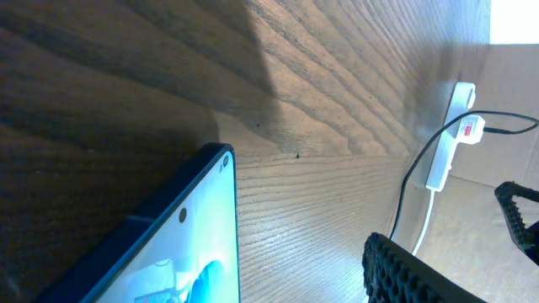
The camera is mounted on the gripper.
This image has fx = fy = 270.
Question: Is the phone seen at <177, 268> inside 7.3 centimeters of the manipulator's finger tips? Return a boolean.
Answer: True

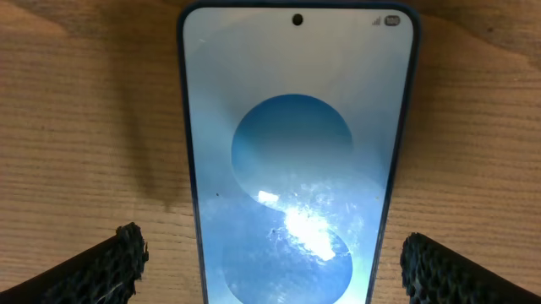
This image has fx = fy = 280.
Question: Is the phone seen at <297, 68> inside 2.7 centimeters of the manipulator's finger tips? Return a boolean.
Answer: False

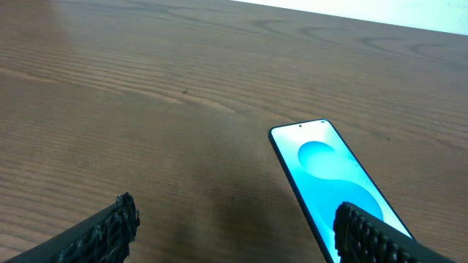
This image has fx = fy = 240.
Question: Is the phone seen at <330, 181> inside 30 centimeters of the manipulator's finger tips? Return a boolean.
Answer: True

